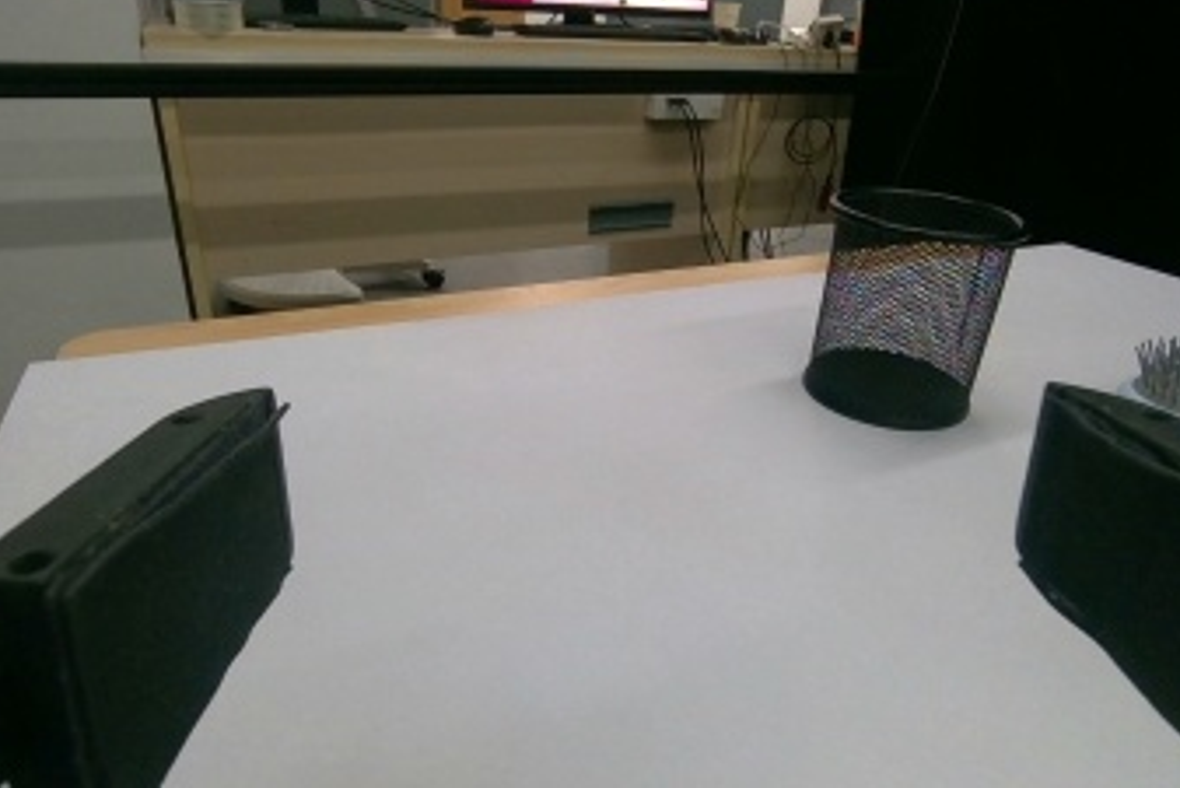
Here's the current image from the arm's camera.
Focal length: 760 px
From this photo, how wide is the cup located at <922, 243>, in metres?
~0.07 m.
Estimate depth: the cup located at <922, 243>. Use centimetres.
~33 cm.
